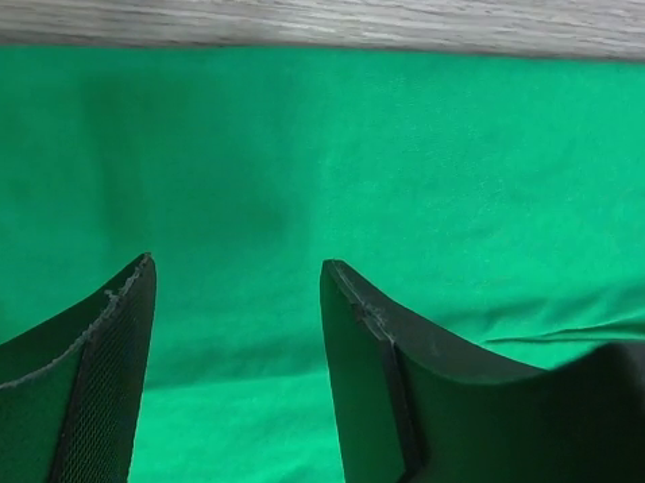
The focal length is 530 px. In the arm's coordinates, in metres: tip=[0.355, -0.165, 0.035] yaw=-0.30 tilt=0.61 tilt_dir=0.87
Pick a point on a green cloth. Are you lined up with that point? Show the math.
Green cloth: at (505, 192)
Where the gripper would land if it went straight down: (226, 243)
Error right in the image: about 0.102 m
Error up in the image: about 0.009 m
Image right, in the arm's axes = (cos(yaw), sin(yaw)) = (cos(-0.30), sin(-0.30)) = (0.955, -0.296)
Image up, in the arm's axes = (-sin(yaw), cos(yaw)) = (0.296, 0.955)
Move = error right * image right + error up * image up = 0.102 * (0.955, -0.296) + 0.009 * (0.296, 0.955) = (0.100, -0.022) m
Goal = tip + move = (0.355, -0.165) + (0.100, -0.022) = (0.455, -0.187) m
Distance to move = sqrt(0.100^2 + (-0.022)^2) = 0.102 m
Lined up (within 0.02 m)? 0.102 >= 0.02, so no
